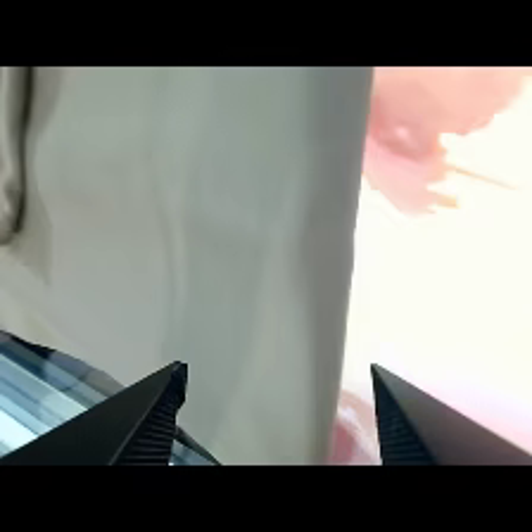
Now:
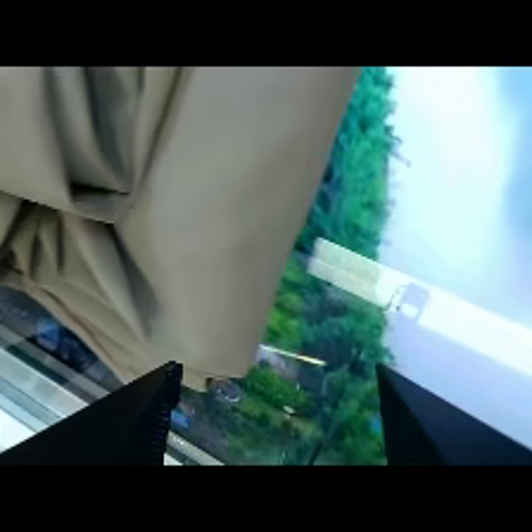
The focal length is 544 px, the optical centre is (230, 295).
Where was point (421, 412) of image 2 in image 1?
on the gripper
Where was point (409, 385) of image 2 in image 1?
on the gripper
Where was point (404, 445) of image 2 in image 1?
on the gripper
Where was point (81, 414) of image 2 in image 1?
on the gripper
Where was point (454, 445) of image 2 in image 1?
on the gripper
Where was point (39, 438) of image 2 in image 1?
on the gripper
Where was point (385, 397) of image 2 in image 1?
on the gripper
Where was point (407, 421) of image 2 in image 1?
on the gripper
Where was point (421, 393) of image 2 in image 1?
on the gripper
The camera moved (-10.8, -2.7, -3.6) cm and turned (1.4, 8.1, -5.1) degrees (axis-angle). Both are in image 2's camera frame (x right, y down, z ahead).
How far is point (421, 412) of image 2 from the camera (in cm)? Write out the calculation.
Match in image 1: it moves with the camera, so can't triangulate
Estimated depth ≈ 12.9 cm
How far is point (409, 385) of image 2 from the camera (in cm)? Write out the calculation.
Match in image 1: it moves with the camera, so can't triangulate
Estimated depth ≈ 14.6 cm
